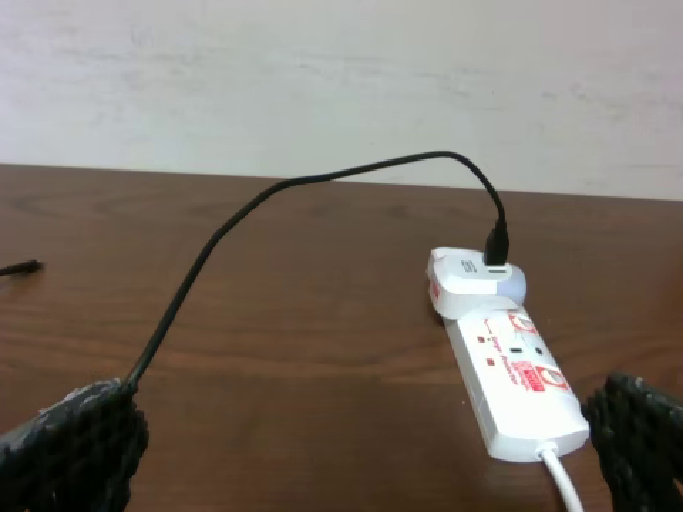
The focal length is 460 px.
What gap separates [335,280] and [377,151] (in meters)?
0.241

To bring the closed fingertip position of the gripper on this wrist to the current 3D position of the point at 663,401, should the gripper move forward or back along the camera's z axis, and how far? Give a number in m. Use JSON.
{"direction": "back", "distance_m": 0.017}

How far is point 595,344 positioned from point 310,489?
0.242 metres

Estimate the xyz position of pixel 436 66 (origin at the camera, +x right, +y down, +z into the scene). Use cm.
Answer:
(11.1, -22.2, 53.4)

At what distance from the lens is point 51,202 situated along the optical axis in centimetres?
53.3

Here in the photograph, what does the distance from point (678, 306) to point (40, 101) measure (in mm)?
706

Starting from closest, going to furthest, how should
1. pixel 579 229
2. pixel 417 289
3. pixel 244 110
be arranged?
pixel 417 289
pixel 579 229
pixel 244 110

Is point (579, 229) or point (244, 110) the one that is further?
point (244, 110)

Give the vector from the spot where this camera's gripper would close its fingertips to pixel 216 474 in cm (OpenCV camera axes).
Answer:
(-7.1, 8.6, 16.0)

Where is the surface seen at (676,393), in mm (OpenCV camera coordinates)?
(232, 95, 310)

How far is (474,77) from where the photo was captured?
0.541m

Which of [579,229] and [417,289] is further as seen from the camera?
[579,229]

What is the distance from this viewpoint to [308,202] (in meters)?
0.546

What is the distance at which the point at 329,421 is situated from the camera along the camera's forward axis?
0.286m

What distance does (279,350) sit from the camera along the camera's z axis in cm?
33.8

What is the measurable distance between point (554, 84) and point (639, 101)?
0.116 metres

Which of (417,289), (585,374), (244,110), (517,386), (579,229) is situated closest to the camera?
(517,386)

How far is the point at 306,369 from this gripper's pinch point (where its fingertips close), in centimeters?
23.4

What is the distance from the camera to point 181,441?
0.272m

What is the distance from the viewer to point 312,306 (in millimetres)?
383

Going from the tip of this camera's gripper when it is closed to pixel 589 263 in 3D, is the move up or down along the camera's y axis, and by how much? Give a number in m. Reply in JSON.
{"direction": "up", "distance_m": 0.027}

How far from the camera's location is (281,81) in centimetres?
54.1

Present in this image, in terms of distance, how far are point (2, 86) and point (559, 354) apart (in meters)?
0.651

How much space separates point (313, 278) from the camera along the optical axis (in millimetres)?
417

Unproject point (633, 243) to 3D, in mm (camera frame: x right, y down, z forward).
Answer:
(316, -13, 486)

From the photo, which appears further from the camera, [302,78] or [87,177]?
[87,177]
